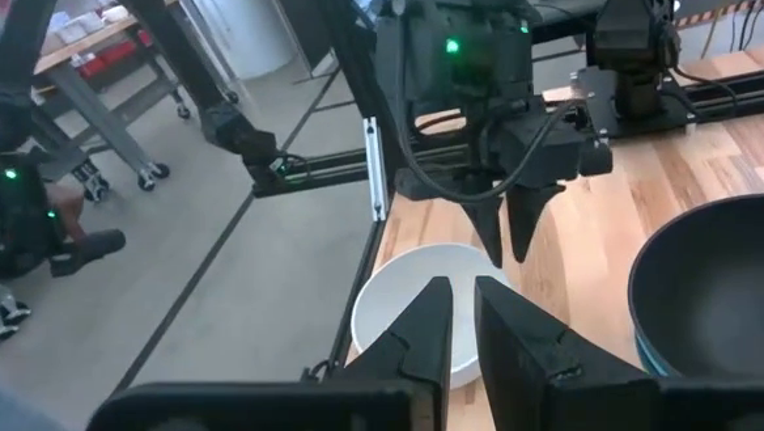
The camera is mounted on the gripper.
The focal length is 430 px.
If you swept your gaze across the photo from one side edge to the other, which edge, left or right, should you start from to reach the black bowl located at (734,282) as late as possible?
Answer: left
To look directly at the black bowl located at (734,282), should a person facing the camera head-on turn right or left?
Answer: left
